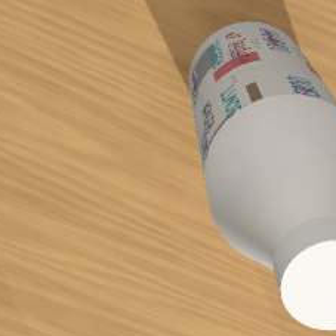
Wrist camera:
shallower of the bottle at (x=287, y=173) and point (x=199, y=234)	The bottle at (x=287, y=173).
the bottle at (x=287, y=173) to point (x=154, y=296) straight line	8.8in.
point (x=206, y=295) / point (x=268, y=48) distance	6.9in.
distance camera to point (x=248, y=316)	17.4in.
